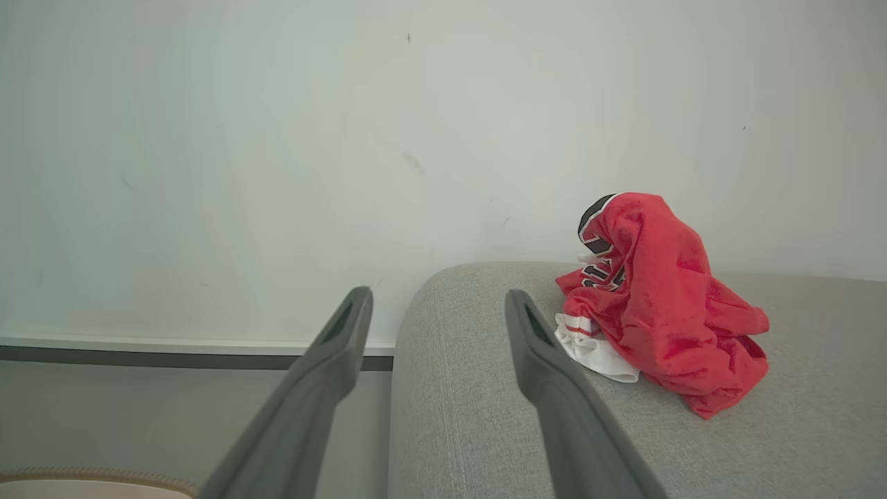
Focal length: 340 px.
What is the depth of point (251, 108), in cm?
45.6
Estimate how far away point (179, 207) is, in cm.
50.9
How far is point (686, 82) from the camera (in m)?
0.489
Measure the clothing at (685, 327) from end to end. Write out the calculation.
True size ~ 17.5 cm
Edge pixels: (580, 222), (749, 391)
Apparent size = sqrt((749 - 580)**2 + (391 - 222)**2) = 239 px
